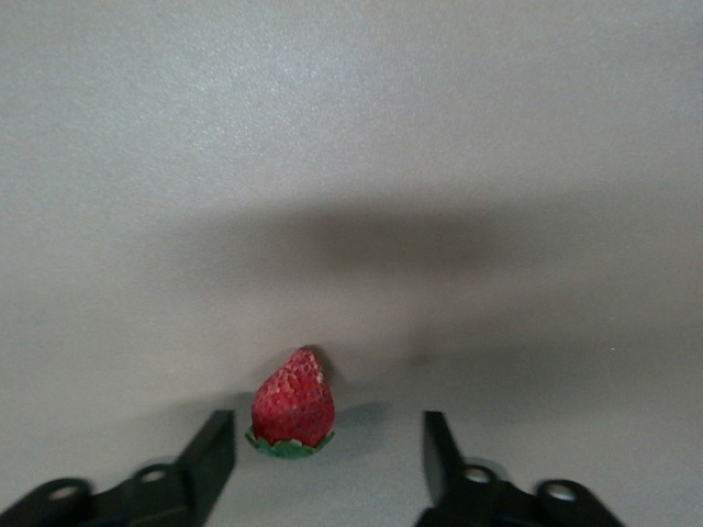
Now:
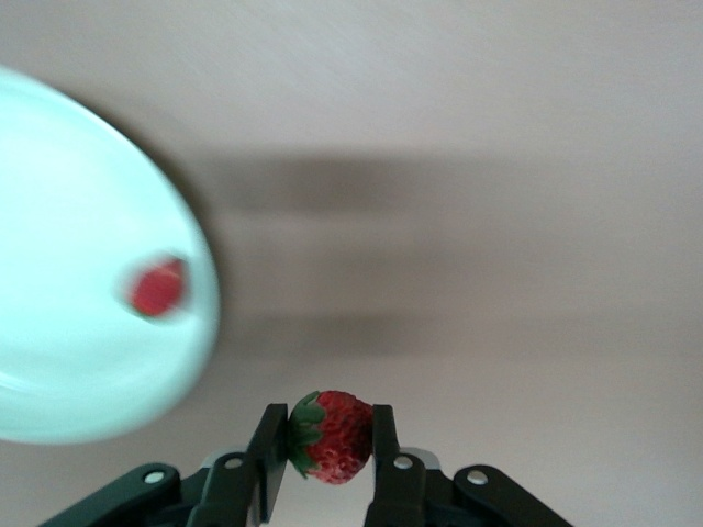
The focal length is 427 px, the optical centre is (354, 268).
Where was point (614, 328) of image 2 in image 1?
[299, 272]
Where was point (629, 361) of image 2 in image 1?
[358, 328]
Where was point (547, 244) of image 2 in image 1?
[101, 142]
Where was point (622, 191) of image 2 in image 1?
[188, 16]
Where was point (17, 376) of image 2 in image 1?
out of view
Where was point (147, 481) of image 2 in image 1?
on the gripper
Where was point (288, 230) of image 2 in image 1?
out of view
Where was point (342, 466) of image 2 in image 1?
moved
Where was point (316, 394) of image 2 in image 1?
moved
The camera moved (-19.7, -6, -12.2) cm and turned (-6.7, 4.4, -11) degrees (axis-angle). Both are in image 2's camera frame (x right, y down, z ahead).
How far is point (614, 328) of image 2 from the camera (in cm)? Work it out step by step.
Match in image 1: (299, 272)
Lens distortion: small
Corrected for the turn = (299, 272) rotated by (6.7, -4.4, 11) degrees = (270, 208)
Shift in x = 270 − 614 = -344 px
Pixels from centre = 270 − 354 = -84 px
Depth = (focal length × move right − pixels from centre × move ahead) / shift = (427 × (-19.7) − (-84) × (-12.2)) / (-344) = (-8411.9 − 1024.8) / (-344) = -9436.7 / (-344) = 27.4 cm
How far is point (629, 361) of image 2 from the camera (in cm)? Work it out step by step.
Match in image 1: (358, 328)
Lens distortion: small
Corrected for the turn = (358, 328) rotated by (6.7, -4.4, 11) degrees = (319, 275)
Shift in x = 319 − 629 = -310 px
Pixels from centre = 319 − 354 = -35 px
Depth = (focal length × move right − pixels from centre × move ahead) / shift = (427 × (-19.7) − (-35) × (-12.2)) / (-310) = (-8411.9 − 427) / (-310) = -8838.9 / (-310) = 28.5 cm
